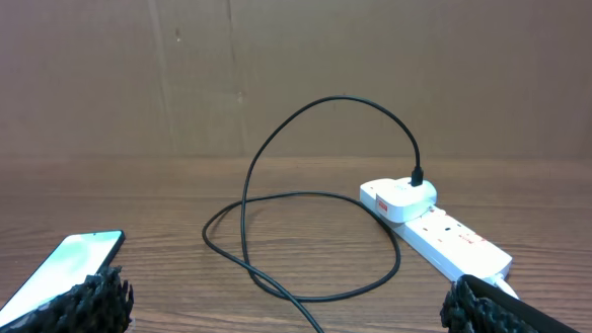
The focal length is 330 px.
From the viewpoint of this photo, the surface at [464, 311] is 89 millimetres away.
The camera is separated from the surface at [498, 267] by 311 millimetres.
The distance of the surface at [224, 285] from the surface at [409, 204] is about 222 millimetres.
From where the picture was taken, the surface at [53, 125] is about 675 millimetres away.
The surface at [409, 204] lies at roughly 376 millimetres from the camera.
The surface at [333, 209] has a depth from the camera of 465 millimetres.
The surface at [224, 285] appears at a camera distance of 340 millimetres.
